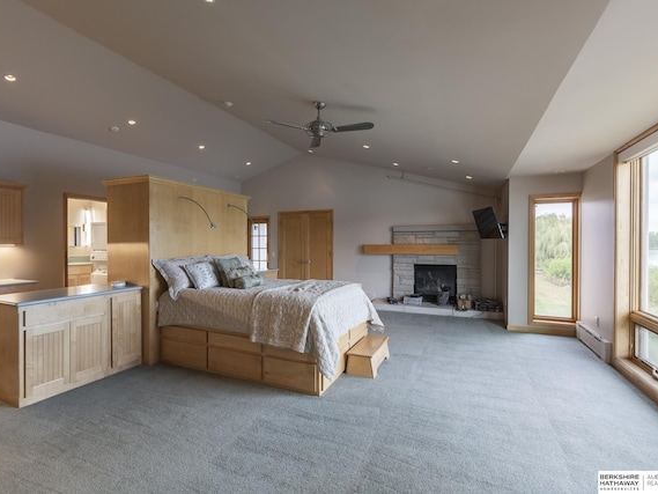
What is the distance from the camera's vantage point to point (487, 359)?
417 cm

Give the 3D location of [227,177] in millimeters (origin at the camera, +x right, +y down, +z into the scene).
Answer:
(-2529, -1714, 8388)

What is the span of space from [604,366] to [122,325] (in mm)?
5362

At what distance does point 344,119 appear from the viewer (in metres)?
4.29

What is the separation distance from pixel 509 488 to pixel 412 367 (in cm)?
192

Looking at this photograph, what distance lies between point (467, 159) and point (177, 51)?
153 inches

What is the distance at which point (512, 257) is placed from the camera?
5.66m

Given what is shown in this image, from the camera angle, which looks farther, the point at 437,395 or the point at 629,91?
the point at 437,395

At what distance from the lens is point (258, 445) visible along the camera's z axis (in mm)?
2318

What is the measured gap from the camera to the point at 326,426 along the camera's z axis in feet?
8.50

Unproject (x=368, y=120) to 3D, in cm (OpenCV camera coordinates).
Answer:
(47, -152, 416)

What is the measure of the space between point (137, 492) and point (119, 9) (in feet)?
11.0

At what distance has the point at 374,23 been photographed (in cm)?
217

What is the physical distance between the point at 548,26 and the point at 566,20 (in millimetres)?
84

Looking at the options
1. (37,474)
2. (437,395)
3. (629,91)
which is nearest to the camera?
(37,474)

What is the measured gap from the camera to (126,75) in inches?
158

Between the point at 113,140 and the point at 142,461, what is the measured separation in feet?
16.7

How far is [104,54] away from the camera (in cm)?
361

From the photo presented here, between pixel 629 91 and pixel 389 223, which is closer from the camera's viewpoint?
pixel 629 91

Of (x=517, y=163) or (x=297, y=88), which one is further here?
(x=517, y=163)

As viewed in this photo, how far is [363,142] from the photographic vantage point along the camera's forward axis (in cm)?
538

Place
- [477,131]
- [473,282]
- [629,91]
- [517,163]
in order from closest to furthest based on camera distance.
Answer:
[629,91]
[477,131]
[517,163]
[473,282]

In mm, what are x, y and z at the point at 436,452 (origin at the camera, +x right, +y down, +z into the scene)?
(703, 1354, 2286)
